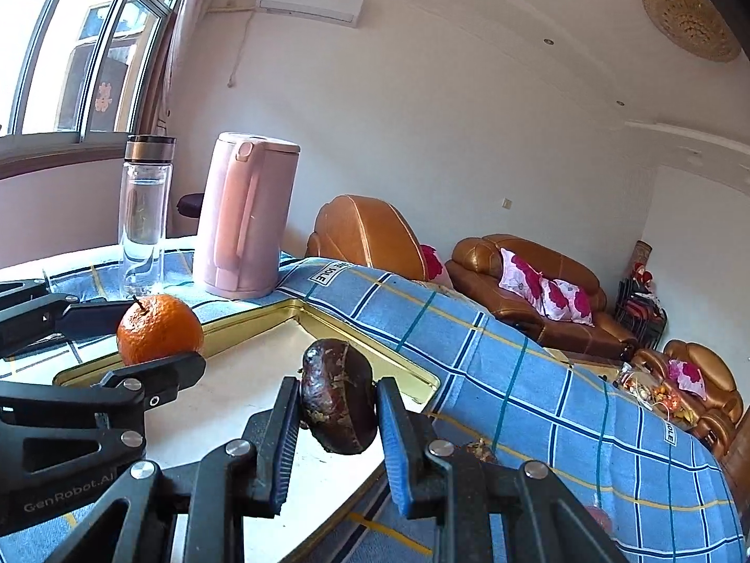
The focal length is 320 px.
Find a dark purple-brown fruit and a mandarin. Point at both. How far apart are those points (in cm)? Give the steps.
Dark purple-brown fruit: pixel (339, 401), depth ≈ 10.3 cm
Mandarin: pixel (159, 330), depth ≈ 13.2 cm
Offset in the image plane ≈ 8.5 cm
Depth offset = 13.2 − 10.3 = 2.9 cm
Distance = √(offset in the image plane² + depth offset²) = √(8.5² + 2.9²) = 9.0 cm
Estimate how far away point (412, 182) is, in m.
2.42
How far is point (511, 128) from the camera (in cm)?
223.7
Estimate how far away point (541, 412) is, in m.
0.32
